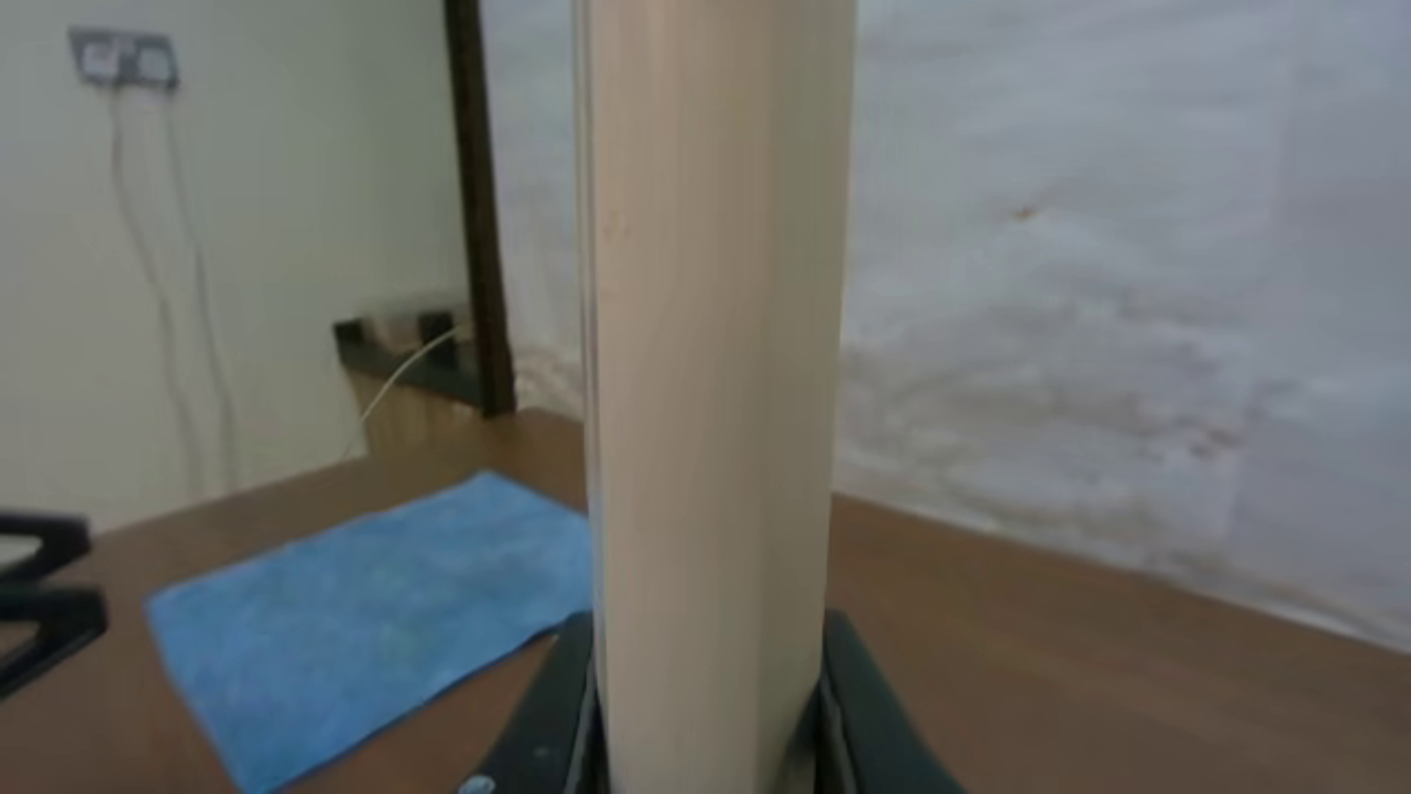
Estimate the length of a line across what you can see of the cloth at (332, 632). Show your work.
Real span ~ 31.0 cm
Endpoints: (190, 704), (574, 512)
Span in the image = sqrt((574 - 190)**2 + (704 - 512)**2) = 429 px
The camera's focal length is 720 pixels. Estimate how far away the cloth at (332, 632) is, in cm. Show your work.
Depth = focal length * real span / span in the image = 720 * 31.0 / 429 = 52.0 cm
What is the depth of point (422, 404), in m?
1.354
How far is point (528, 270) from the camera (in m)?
0.988
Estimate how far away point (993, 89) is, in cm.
51.7
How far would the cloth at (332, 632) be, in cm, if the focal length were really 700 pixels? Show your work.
Depth = focal length * real span / span in the image = 700 * 31.0 / 429 = 50.6 cm
